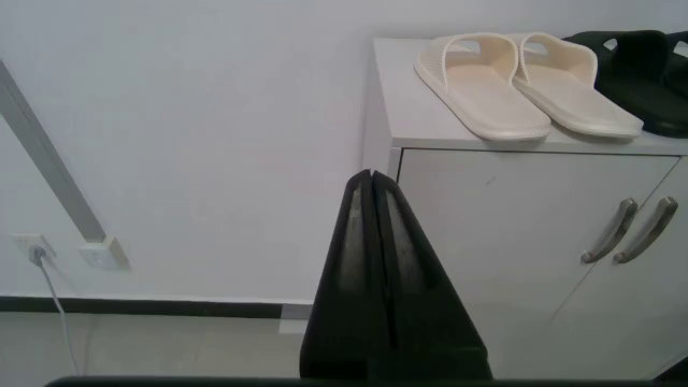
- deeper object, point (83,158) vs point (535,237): Point (83,158).
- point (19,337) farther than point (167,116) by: 268 millimetres.
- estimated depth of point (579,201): 285 millimetres.
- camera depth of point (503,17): 424 millimetres.
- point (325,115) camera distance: 496 millimetres.
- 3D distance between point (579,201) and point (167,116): 506 millimetres.
